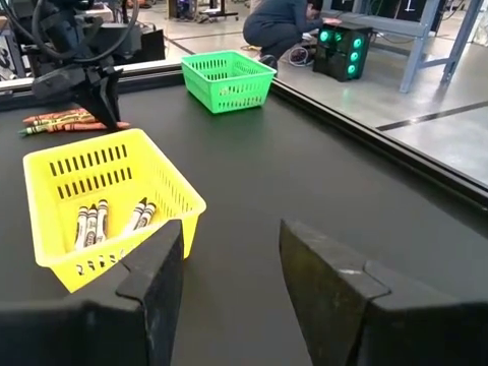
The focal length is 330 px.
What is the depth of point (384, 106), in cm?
270.6
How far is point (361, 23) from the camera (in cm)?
319.2
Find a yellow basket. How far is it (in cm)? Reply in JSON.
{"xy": [113, 168], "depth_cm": 34.2}
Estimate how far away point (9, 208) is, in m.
0.33
